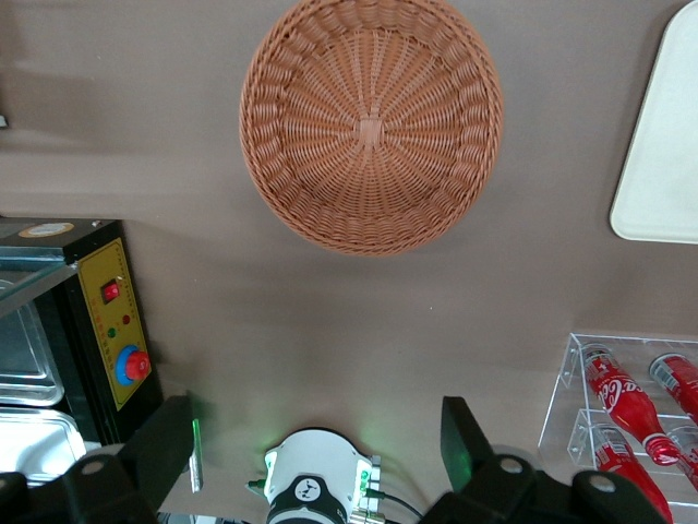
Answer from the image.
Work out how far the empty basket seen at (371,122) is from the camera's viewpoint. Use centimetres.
51.0 cm

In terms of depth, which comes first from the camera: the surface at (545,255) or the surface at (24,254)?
The surface at (24,254)

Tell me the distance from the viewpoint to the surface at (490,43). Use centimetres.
47.5 cm

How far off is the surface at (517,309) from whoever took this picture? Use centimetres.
60.3 cm

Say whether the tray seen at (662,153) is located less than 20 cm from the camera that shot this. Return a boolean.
False

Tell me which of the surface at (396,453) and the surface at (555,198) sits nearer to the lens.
The surface at (555,198)

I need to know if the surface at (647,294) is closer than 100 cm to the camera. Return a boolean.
True

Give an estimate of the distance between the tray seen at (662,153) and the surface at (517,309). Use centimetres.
25.9 cm

